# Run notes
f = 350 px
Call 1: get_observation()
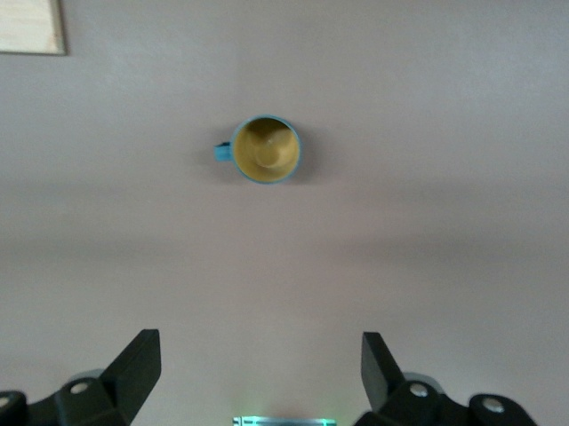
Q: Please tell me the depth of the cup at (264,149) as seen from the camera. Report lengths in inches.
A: 19.5
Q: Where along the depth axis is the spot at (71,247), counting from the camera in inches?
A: 21.5
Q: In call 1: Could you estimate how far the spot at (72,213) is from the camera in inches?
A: 20.8
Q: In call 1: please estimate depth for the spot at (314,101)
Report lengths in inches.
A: 18.8
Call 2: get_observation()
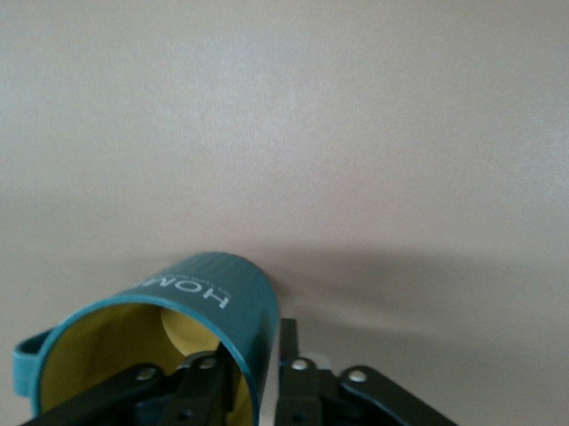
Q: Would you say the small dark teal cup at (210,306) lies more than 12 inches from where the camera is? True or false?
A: false
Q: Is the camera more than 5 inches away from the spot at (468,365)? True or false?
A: true
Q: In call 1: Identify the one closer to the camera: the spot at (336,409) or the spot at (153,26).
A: spot at (153,26)
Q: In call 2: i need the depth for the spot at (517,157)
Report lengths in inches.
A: 7.6
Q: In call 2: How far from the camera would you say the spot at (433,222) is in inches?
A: 7.9
